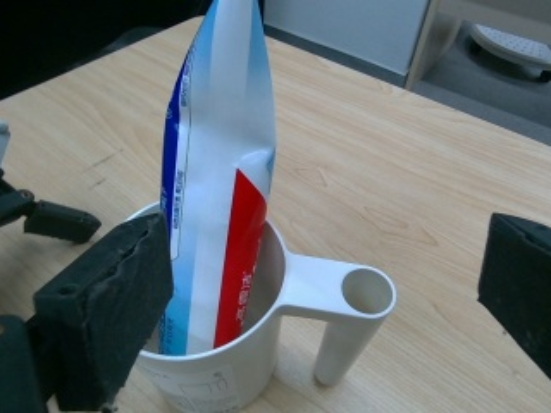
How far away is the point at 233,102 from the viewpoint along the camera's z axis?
0.136m

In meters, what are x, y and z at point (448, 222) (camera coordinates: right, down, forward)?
(0.138, 0.013, 0.291)

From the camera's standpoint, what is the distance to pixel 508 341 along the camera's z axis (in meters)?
0.226

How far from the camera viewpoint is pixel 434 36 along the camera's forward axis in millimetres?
1478

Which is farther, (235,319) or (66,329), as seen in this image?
(235,319)

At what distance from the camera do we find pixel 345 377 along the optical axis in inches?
8.35

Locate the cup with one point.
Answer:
[274,327]

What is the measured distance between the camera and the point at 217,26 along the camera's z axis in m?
0.129

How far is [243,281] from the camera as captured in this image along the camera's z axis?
0.155 m

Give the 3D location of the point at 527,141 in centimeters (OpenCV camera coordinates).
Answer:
(25.4, -6.5, 36.2)

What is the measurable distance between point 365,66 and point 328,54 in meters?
0.184

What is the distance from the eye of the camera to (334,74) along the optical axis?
44.1 centimetres

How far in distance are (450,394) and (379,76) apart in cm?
155.7

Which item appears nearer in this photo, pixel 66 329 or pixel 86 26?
pixel 66 329

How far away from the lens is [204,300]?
150 mm

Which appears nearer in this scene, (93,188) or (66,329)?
(66,329)

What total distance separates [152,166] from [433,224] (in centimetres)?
23.9

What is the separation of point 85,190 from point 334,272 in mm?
246
